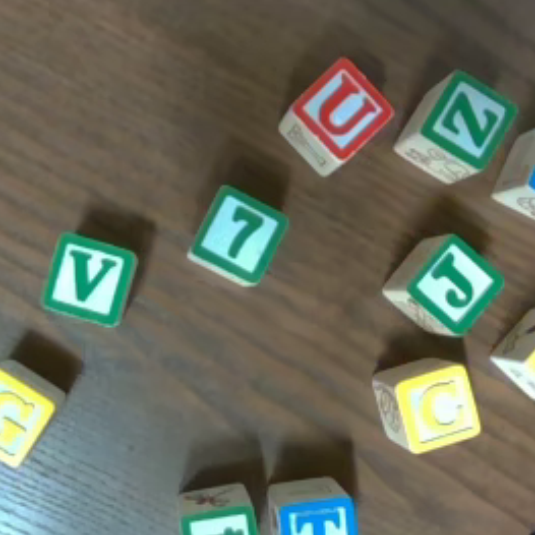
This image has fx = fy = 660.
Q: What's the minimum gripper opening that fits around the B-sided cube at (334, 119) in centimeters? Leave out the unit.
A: 3.8
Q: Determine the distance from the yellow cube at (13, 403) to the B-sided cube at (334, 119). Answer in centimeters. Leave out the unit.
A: 16.7
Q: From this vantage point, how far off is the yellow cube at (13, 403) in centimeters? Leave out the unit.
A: 25.7
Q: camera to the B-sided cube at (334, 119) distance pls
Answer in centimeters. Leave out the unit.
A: 25.6
